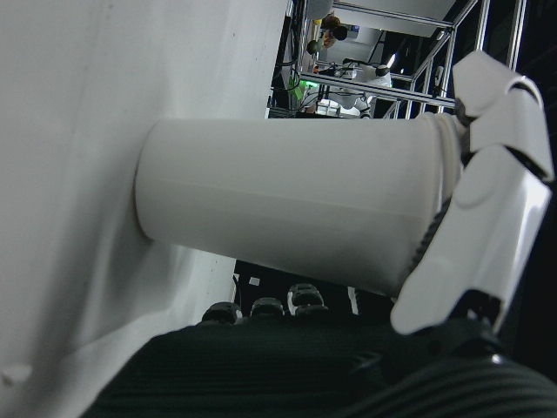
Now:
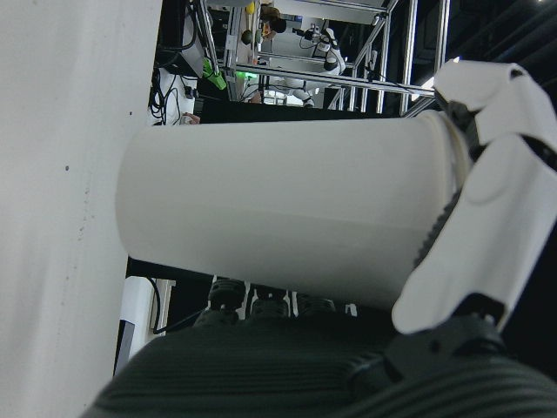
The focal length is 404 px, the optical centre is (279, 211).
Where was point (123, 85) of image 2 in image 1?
[257, 102]
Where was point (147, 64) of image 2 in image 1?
[269, 81]
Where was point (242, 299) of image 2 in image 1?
hidden
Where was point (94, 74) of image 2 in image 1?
[247, 94]
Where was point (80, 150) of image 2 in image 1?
hidden
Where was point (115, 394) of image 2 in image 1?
on the gripper
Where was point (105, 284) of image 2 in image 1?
[224, 278]
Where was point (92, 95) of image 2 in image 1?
[243, 112]
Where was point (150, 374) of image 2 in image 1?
on the gripper
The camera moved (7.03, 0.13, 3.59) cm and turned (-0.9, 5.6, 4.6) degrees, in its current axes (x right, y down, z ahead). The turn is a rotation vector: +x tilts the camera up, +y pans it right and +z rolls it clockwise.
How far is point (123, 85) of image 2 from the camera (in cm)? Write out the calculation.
Match in image 1: (257, 102)
Lens distortion: small
Without the rotation = (257, 102) rotated by (0.9, -5.6, -4.6) degrees = (208, 98)
Disparity in x = 208 - 123 = 85 px
Pixels from centre = 208 - 279 = -71 px
Depth = (focal length * move right - pixels from centre * move ahead) / disparity = (404 * 7.03 - (-71) * 3.59) / 85 = (2840.12 - (-254.89)) / 85 = 3095.01 / 85 = 36.4 cm
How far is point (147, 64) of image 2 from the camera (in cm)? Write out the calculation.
Match in image 1: (269, 81)
Lens distortion: small
Without the rotation = (269, 81) rotated by (0.9, -5.6, -4.6) degrees = (218, 76)
Disparity in x = 218 - 147 = 71 px
Pixels from centre = 218 - 279 = -61 px
Depth = (focal length * move right - pixels from centre * move ahead) / disparity = (404 * 7.03 - (-61) * 3.59) / 71 = (2840.12 - (-218.99)) / 71 = 3059.11 / 71 = 43.1 cm
